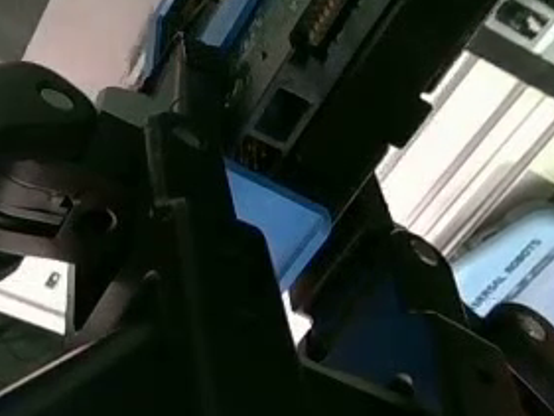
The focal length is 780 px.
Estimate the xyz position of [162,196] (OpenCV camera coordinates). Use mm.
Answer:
(-15, -2, 101)

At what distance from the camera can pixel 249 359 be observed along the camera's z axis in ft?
0.27

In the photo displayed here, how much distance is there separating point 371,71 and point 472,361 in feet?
0.15

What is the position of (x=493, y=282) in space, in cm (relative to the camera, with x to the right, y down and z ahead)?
(14.6, 5.0, 54.5)

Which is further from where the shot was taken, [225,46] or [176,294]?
[225,46]

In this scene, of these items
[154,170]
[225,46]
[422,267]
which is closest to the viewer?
[154,170]

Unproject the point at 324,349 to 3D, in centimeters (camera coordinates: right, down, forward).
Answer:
(0.8, 2.3, 13.1)

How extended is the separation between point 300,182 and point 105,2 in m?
0.34

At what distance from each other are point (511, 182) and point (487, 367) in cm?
46.4

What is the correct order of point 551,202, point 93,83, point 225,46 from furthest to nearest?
point 551,202 > point 93,83 > point 225,46

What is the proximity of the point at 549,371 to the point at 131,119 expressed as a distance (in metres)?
0.07

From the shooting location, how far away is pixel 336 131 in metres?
0.13

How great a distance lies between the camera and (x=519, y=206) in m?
0.56

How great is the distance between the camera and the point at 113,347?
0.08m

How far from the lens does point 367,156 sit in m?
0.13

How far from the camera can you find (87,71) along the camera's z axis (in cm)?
46.0

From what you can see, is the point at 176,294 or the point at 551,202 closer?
the point at 176,294

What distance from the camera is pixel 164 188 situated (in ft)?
0.33

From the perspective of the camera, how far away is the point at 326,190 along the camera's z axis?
0.438ft

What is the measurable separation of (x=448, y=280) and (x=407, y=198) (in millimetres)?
422

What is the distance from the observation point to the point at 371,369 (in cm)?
11.6

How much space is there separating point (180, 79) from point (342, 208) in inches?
1.42

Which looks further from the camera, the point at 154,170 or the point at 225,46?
the point at 225,46
